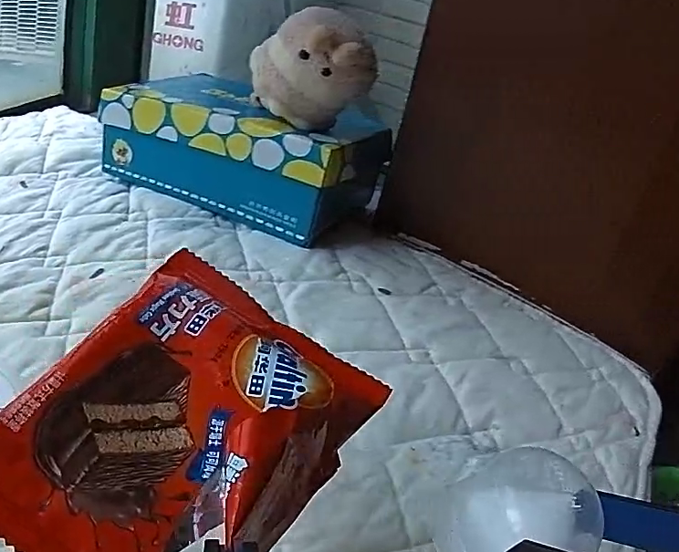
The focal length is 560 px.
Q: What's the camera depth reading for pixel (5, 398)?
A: The camera is 9.0 inches from pixel (5, 398).
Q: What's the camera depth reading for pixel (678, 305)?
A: The camera is 16.5 inches from pixel (678, 305).
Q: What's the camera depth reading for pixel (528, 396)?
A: The camera is 14.1 inches from pixel (528, 396).
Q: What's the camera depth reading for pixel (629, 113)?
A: The camera is 15.3 inches from pixel (629, 113).
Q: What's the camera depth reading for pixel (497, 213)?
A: The camera is 18.6 inches from pixel (497, 213).
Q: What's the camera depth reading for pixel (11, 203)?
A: The camera is 16.8 inches from pixel (11, 203).
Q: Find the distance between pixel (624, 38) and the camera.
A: Somewhere near 14.5 inches.
